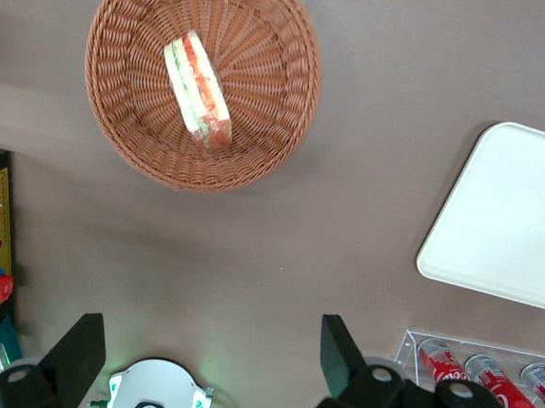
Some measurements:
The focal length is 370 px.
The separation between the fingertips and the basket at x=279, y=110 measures 39.3 cm.
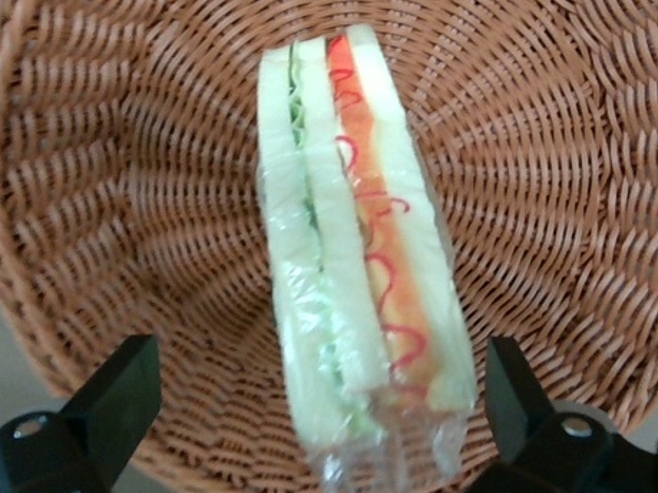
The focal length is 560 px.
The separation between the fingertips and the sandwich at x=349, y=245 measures 3.1 cm.
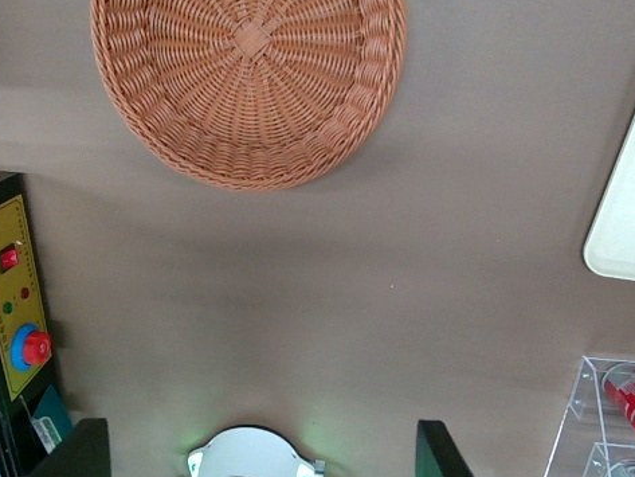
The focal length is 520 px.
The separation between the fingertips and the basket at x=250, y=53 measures 44.7 cm.
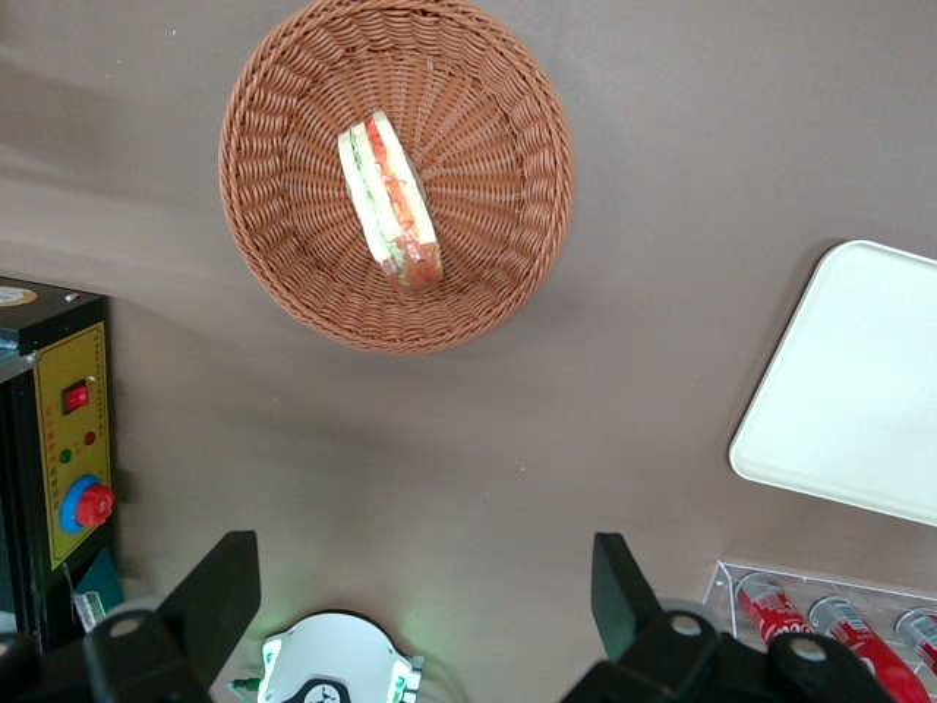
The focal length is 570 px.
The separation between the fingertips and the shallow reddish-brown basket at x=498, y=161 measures 40.7 cm.
